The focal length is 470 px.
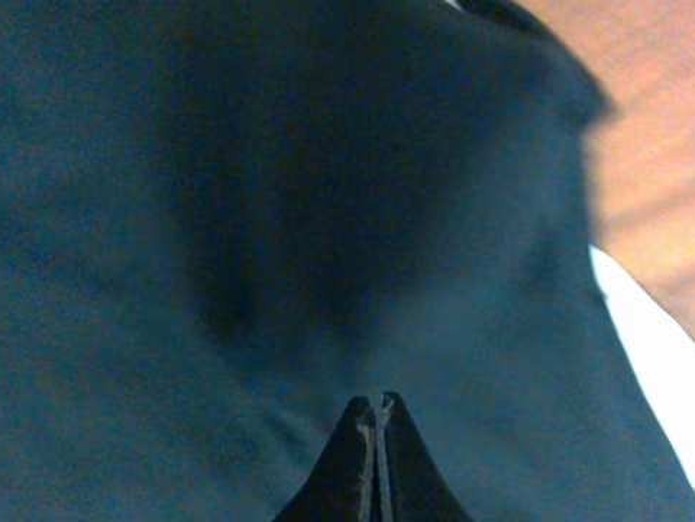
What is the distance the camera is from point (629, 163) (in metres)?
0.175

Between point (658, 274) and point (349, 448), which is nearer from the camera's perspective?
point (349, 448)

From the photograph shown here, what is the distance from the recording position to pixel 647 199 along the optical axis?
0.576ft

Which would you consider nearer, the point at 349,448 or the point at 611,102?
the point at 349,448

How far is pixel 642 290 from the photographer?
0.580 feet

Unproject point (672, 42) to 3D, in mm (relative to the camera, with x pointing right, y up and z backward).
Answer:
(128, 86, -175)

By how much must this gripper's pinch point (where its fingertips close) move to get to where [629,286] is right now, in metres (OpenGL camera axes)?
(0.105, 0.025, -0.082)

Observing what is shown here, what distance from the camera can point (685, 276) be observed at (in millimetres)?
178

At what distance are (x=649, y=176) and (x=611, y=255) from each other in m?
0.035

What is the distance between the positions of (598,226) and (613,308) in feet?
0.106

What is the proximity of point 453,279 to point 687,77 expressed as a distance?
4.82 inches

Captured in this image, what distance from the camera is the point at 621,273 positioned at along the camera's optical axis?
0.578ft

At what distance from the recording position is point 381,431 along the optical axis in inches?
3.02

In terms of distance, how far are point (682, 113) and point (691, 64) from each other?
0.020 metres

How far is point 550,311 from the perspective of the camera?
0.586 feet

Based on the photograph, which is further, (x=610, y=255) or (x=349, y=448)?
(x=610, y=255)

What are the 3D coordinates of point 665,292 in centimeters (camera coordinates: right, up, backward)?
(12.6, -1.2, -17.7)

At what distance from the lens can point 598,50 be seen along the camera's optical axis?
0.173 metres

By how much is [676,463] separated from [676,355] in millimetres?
43

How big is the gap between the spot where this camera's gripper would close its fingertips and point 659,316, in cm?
14.4

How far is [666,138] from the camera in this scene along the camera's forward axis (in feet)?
0.575

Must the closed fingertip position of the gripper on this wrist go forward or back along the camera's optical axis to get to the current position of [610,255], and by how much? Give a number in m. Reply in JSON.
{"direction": "forward", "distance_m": 0.081}

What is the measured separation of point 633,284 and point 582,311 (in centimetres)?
2.3

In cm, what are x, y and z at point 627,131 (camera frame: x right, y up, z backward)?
(10.9, 5.0, -17.5)
